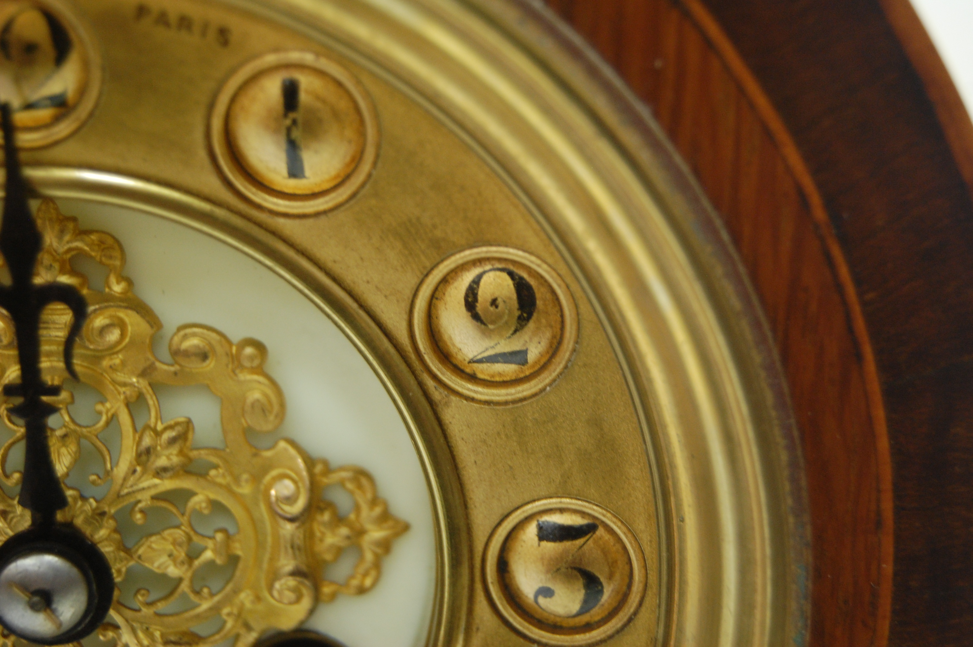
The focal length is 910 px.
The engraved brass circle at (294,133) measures 0.014 metres across.
